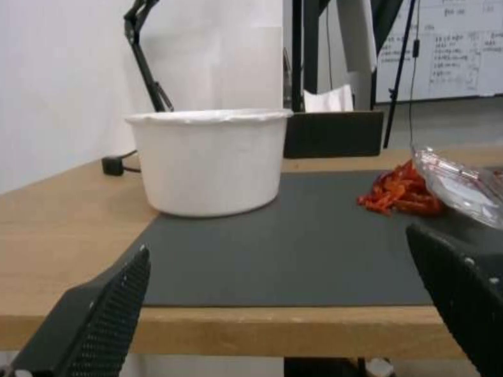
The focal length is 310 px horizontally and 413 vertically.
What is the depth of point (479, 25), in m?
2.270
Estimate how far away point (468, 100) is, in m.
2.526
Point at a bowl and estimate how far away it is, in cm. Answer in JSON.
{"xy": [213, 162], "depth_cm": 37.7}
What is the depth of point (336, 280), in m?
0.311
